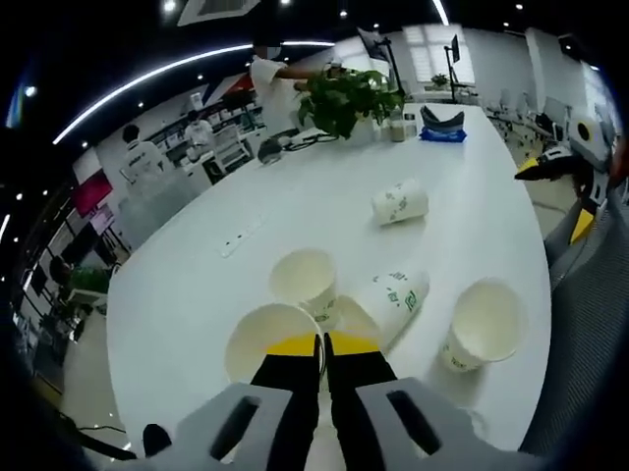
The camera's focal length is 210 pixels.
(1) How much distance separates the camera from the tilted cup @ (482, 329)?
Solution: 10.3 centimetres
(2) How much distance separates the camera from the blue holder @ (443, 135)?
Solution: 57.1 centimetres
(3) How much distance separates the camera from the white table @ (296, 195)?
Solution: 54.2 centimetres
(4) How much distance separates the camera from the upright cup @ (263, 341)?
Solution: 12.2 centimetres
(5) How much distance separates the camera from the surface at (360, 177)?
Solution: 52.3 centimetres
